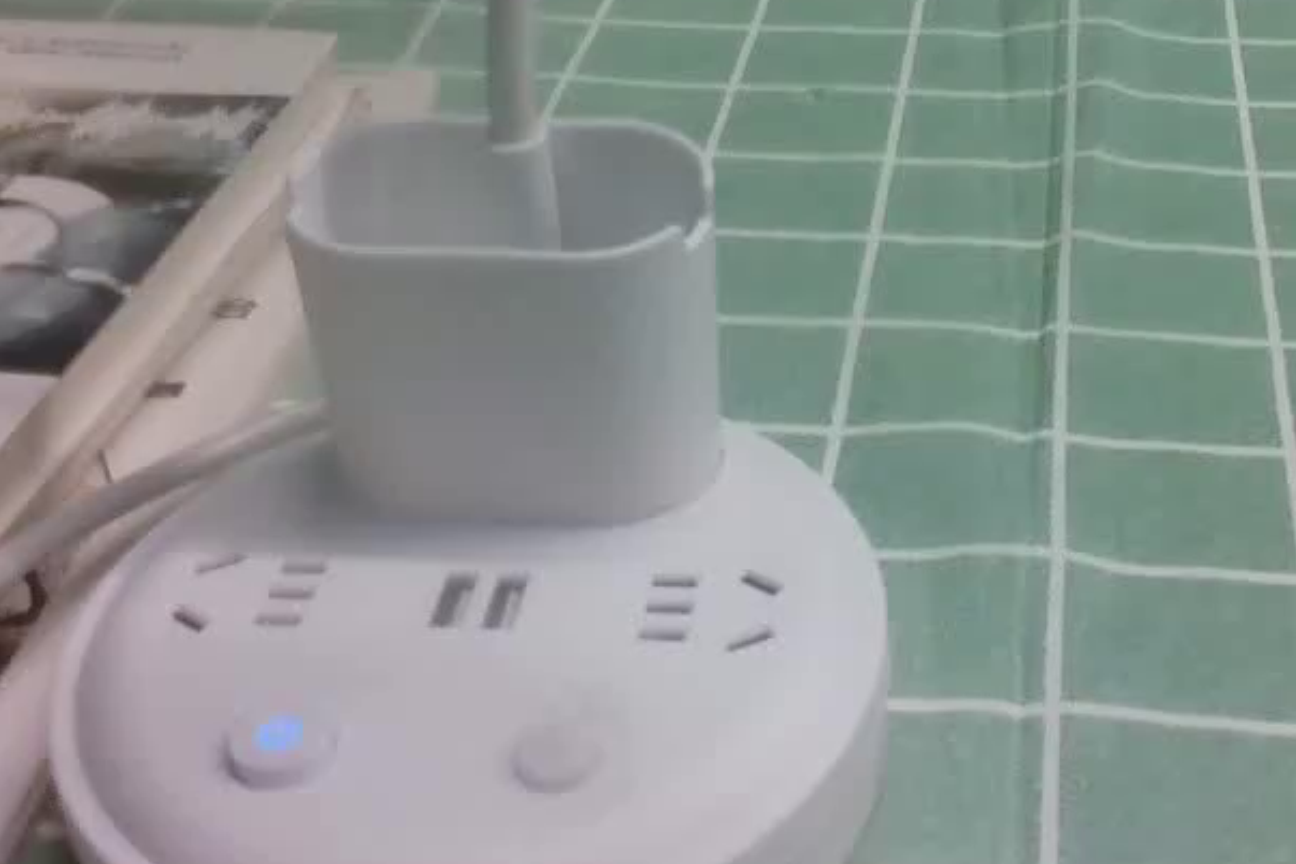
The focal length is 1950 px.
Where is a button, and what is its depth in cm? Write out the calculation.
Position in the image: (280, 744)
Opposite edges: (226, 750), (334, 750)
Size in pixels = 334 - 226 = 108 px
Actual size ≈ 1.6 cm
Depth = focal length * actual size / size in pixels = 1950 * 1.6 / 108 = 28.9 cm
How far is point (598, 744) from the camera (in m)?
0.30
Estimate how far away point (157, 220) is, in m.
0.42
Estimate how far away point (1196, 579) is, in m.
0.38
